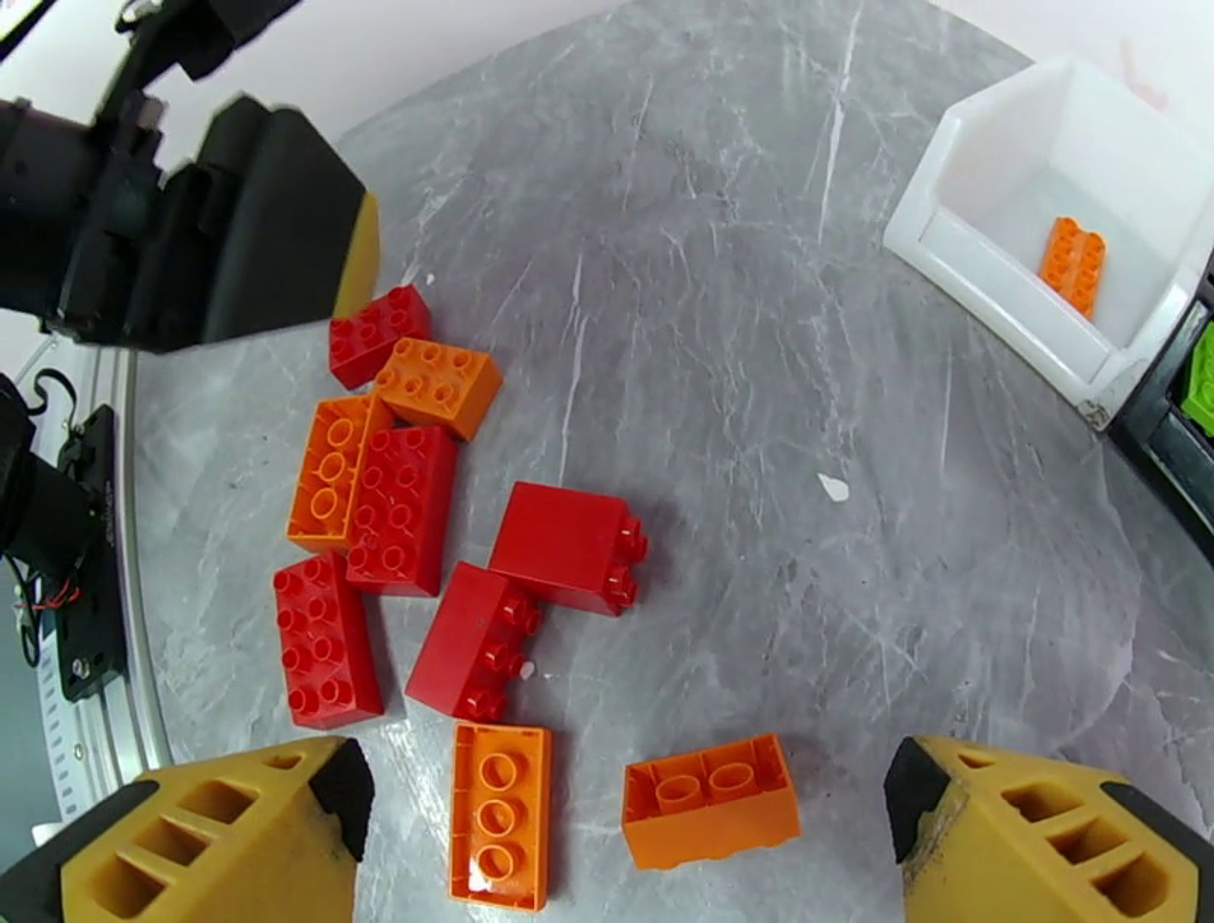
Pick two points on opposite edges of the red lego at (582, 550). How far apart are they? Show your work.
Actual span ≈ 4.6 cm
Opposite edges: (499, 530), (637, 563)
Span in the image = √((637 - 499)² + (563 - 530)²) = 142 px
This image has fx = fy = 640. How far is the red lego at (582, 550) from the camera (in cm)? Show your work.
Distance from the camera = focal length · actual span / span in the image = 640 · 4.6 / 142 = 20.7 cm
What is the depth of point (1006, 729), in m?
0.171
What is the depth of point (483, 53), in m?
0.483
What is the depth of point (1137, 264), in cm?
23.6
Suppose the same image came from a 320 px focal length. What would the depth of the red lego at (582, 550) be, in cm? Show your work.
Distance from the camera = focal length · actual span / span in the image = 320 · 4.6 / 142 = 10.4 cm
